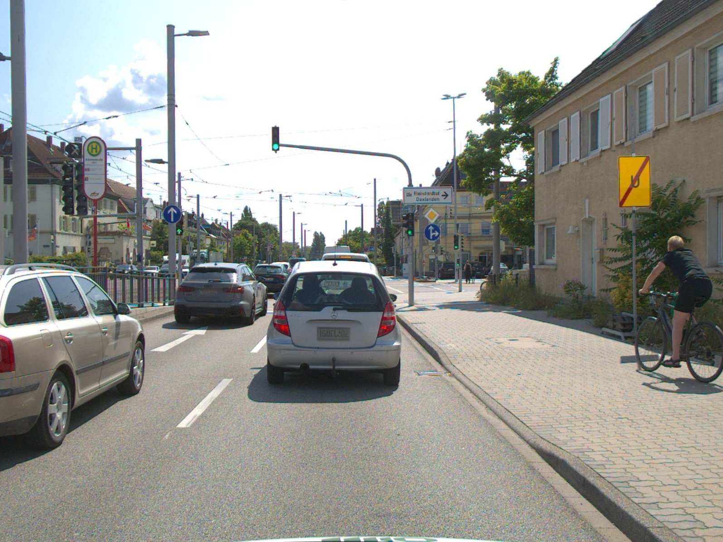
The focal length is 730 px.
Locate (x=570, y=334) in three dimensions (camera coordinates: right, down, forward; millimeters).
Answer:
(4050, 1179, 14248)

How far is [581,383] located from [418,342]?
5.81 m

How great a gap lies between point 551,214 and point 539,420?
1743 centimetres

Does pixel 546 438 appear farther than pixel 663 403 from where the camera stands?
No

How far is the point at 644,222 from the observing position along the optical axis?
16.3 m

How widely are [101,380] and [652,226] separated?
1191 cm

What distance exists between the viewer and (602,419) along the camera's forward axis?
7.24 m

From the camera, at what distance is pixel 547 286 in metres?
24.2

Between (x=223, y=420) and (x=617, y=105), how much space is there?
14.9 meters

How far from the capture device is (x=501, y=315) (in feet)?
64.6

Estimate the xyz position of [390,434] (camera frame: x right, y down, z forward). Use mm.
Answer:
(262, 1434, 6740)

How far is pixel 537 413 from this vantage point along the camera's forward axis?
7603 millimetres

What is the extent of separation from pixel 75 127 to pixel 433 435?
2081cm

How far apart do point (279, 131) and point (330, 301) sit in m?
17.4

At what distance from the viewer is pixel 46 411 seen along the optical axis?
5.75 metres

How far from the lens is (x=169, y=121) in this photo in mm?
23759

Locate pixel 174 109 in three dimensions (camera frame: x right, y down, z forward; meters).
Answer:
(-6.18, -5.09, 23.87)

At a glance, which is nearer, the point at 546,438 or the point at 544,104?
the point at 546,438

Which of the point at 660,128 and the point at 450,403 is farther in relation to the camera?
the point at 660,128

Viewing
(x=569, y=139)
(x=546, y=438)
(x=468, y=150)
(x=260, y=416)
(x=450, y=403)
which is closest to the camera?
(x=546, y=438)

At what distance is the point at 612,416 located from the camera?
7.31m

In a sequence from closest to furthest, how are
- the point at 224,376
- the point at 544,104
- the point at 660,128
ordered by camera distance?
the point at 224,376
the point at 660,128
the point at 544,104

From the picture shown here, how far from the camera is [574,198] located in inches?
854
